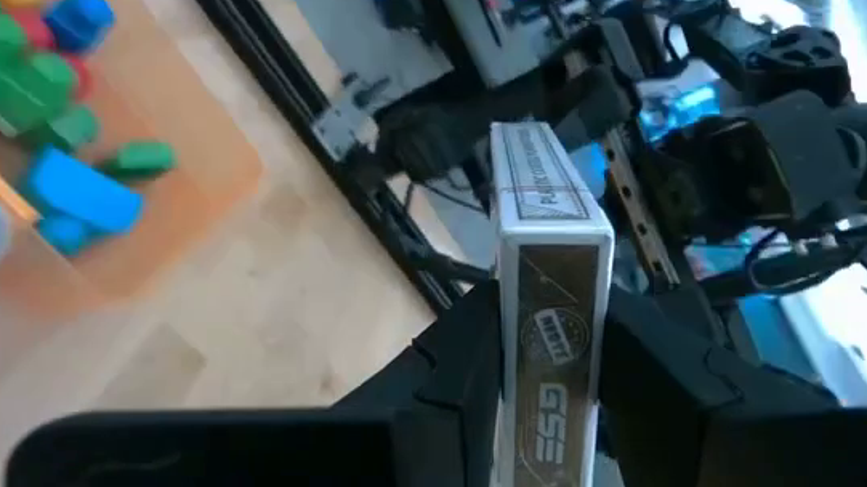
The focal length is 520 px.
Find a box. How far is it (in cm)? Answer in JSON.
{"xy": [540, 305], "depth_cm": 8.8}
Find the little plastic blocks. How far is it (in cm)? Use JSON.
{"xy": [56, 104], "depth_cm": 33.1}
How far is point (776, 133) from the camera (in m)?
0.21
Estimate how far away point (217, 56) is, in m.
0.54
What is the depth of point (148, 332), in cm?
37.1
